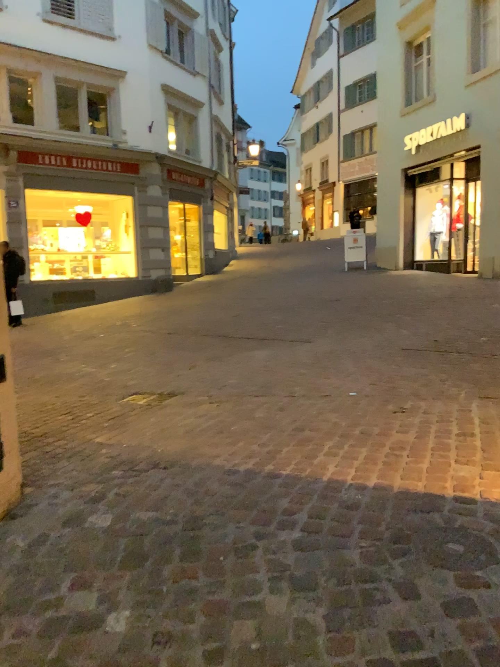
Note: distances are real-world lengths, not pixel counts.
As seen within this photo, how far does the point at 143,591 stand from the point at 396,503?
1130mm

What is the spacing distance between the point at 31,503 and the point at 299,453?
4.59 feet

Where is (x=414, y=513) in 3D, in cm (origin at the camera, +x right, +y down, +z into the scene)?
(69, 78, 230)

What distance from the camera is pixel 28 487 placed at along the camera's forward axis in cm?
284

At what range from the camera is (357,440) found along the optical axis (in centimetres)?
324

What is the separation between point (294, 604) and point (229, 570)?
0.98 feet

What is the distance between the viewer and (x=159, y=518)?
7.95 feet

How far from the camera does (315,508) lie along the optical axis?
2414 mm

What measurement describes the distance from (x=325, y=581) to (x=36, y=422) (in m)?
2.91

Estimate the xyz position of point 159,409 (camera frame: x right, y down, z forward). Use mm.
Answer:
(-704, 648, 4324)

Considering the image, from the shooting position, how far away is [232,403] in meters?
4.33

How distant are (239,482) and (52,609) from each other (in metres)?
1.12

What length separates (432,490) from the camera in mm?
2512

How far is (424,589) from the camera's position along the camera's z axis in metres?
1.83

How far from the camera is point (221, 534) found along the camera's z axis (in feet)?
7.40

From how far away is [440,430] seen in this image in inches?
130

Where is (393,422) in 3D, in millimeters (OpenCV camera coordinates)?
(920, 611, 3525)
